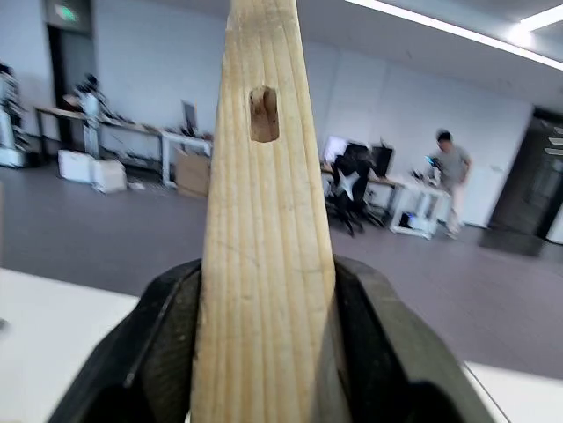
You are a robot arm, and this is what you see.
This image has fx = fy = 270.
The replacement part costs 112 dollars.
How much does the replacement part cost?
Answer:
112 dollars
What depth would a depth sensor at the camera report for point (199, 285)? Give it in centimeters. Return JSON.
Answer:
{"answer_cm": 8.0}
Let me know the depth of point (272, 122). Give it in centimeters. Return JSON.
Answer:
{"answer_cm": 10.1}
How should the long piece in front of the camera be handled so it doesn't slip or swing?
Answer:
Grip it firmly on both sides and move it slowly, keeping its far end clear of anything it could hit.
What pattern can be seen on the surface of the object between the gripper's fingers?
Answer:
It has fine grain lines running along its length.
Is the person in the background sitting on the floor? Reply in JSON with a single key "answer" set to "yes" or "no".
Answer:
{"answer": "no"}
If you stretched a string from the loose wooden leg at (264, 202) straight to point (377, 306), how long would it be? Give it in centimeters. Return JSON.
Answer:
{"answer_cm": 4.6}
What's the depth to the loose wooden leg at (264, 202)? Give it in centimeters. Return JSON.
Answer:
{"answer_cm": 8.7}
